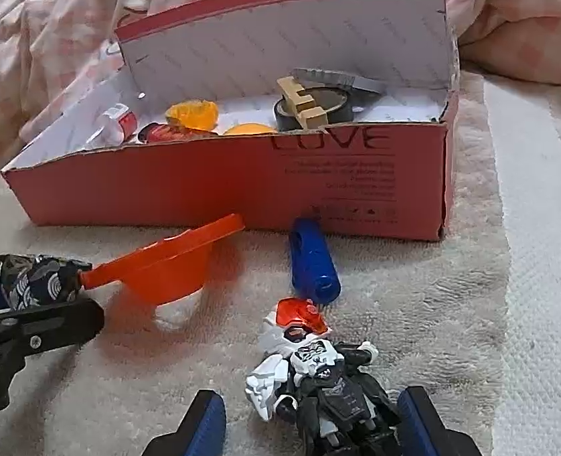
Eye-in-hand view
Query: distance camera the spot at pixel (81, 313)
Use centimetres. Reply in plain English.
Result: Measured from the camera, the spot at pixel (81, 313) is 15.6 cm away.
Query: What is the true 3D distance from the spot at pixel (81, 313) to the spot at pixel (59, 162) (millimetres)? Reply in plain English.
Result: A straight line from the spot at pixel (81, 313) to the spot at pixel (59, 162) would be 98 mm long.
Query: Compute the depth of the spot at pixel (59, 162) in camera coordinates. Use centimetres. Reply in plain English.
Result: From where the picture was taken, the spot at pixel (59, 162) is about 20.7 cm away.
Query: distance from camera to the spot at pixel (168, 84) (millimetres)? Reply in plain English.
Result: The range from the camera to the spot at pixel (168, 84) is 350 mm.
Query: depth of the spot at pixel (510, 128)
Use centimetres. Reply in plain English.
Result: From where the picture was taken, the spot at pixel (510, 128) is about 21.5 cm away.
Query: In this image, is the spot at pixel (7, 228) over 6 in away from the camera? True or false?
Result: True
